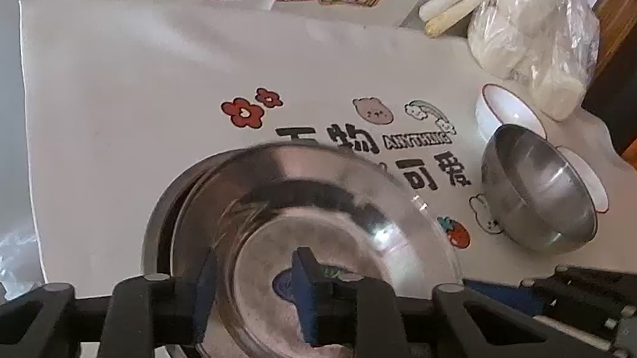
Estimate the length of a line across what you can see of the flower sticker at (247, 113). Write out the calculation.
True size ≈ 3.0 cm
Opposite edges: (221, 108), (262, 117)
Apparent size = √((262 - 221)² + (117 - 108)²) = 42 px
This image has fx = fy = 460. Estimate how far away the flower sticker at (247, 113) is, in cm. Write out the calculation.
Depth = focal length × true size / apparent size = 460 × 3.0 / 42 = 32.9 cm
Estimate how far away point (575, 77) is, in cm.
47.3
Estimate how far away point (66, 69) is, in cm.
29.6
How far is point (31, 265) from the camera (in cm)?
53.3
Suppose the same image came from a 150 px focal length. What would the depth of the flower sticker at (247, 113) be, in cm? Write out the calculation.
Depth = focal length × true size / apparent size = 150 × 3.0 / 42 = 10.7 cm
